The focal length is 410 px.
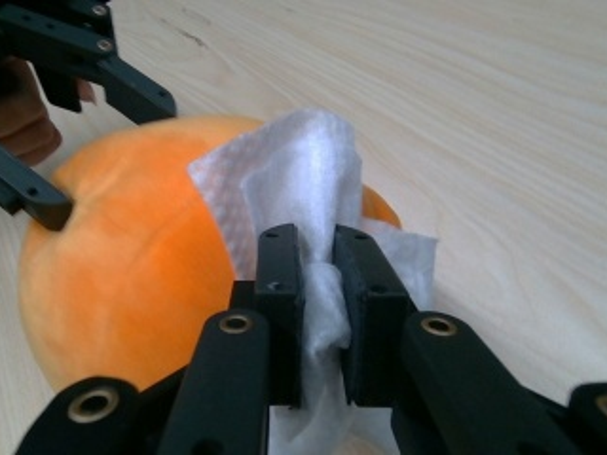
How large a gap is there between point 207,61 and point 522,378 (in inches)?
12.23

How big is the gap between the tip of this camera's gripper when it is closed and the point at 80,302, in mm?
69

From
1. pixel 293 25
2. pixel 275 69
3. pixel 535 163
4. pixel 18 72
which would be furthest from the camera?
pixel 293 25

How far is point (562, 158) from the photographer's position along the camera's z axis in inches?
8.71

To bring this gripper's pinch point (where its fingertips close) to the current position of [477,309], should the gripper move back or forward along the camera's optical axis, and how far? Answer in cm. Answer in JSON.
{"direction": "forward", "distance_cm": 6.7}

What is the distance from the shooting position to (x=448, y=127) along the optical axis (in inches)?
9.76

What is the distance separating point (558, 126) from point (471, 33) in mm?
107

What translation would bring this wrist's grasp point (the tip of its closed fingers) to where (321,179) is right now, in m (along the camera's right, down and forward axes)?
(0.005, -0.022, 0.003)

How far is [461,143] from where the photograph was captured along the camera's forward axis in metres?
0.238

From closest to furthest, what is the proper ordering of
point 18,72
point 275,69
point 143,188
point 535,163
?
point 143,188, point 18,72, point 535,163, point 275,69

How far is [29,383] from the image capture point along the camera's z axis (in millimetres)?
189

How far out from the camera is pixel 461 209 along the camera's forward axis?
0.694ft

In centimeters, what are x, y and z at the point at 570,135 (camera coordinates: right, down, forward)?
(14.1, -4.9, 23.0)

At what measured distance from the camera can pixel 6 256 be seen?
24.3 centimetres

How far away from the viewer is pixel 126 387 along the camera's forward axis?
0.056 meters

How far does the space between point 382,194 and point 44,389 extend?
195 mm

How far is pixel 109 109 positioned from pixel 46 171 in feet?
0.240

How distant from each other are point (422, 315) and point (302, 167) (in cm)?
6.2

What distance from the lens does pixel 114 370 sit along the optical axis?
0.098 metres

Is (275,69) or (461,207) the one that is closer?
(461,207)

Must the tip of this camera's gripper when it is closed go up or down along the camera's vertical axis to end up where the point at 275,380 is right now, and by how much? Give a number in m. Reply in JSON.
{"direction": "down", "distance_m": 0.020}

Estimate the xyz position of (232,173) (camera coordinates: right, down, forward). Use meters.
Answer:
(-0.020, -0.015, 0.114)

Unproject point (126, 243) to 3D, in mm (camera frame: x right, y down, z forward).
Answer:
(-54, 5, 121)

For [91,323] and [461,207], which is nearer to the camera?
[91,323]

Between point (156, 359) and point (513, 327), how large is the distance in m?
0.143

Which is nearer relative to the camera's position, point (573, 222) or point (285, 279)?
point (285, 279)

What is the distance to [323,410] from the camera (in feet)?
0.273
